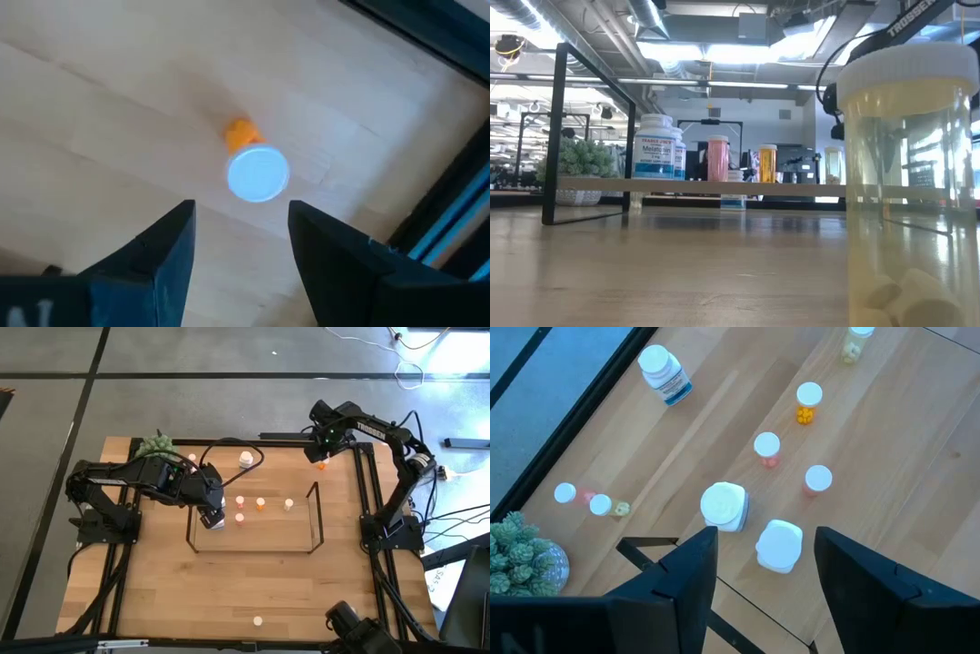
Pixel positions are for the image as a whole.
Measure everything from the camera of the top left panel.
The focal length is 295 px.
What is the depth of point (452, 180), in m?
0.191
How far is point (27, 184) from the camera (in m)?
0.195
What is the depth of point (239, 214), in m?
0.207
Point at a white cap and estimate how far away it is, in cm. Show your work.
Location: (255, 171)
Endpoints: (227, 173), (289, 173)
Apparent size = 289 - 227 = 62 px
True size ≈ 2.8 cm
Distance = focal length · true size / apparent size = 295 · 2.8 / 62 = 13.3 cm
